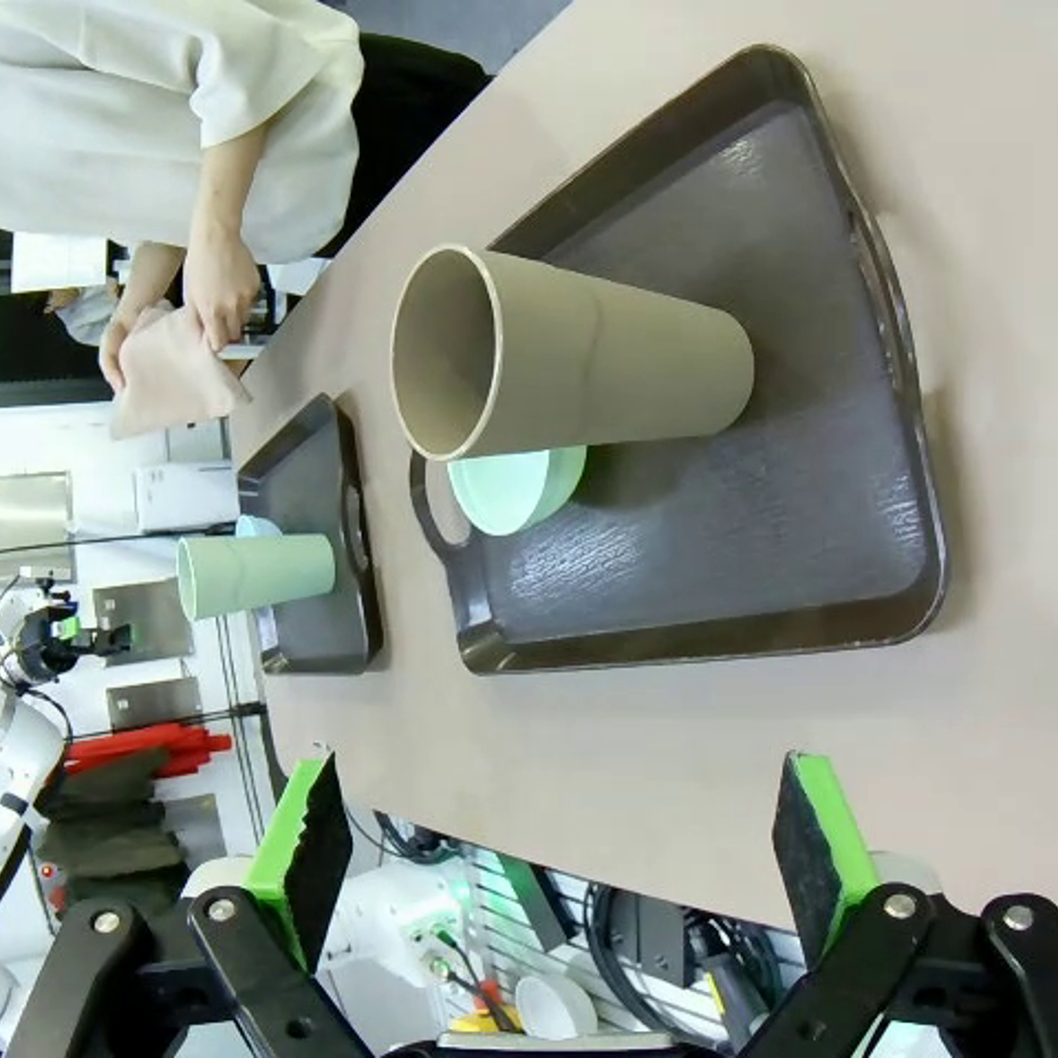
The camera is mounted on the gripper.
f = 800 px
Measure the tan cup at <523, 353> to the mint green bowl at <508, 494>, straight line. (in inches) They're about 7.7 in apart.
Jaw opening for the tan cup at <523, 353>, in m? roughly 0.068 m
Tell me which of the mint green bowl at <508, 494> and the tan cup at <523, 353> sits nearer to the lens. The tan cup, I think.
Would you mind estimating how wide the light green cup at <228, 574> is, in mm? It measures about 70 mm.
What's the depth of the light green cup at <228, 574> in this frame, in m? I'd estimate 0.741 m.
